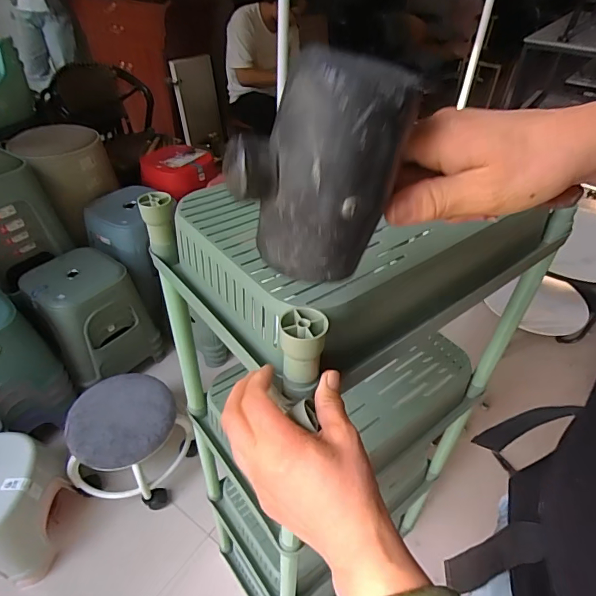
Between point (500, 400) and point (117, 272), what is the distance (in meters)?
1.421

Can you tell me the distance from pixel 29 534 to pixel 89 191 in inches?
52.78

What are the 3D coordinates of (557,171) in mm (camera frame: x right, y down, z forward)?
(136, -66, 222)

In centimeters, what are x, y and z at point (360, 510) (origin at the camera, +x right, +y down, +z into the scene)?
(3.8, 12.8, 25.5)

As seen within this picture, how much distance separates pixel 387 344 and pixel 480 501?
3.502 feet

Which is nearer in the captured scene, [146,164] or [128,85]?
[146,164]

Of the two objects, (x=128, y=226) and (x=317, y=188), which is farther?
(x=128, y=226)

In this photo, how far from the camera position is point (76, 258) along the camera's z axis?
5.035ft

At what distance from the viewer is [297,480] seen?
0.263 m

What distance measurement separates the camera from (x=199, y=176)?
1.889 m

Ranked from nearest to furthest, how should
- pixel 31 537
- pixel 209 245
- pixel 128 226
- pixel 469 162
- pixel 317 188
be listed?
pixel 317 188
pixel 469 162
pixel 209 245
pixel 31 537
pixel 128 226

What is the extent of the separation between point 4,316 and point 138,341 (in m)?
0.432

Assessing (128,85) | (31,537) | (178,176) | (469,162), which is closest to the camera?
(469,162)

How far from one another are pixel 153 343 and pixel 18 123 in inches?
56.22

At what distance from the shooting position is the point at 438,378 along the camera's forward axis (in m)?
0.722

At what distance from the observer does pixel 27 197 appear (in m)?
1.510

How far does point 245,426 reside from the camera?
0.955ft

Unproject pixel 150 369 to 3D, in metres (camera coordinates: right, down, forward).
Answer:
(-0.572, 0.278, 1.647)

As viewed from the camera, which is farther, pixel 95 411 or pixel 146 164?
pixel 146 164

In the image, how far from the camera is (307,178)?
0.658 ft

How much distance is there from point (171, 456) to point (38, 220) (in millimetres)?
982

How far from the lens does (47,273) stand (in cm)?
147.0

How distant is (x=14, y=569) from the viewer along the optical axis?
1.083 meters
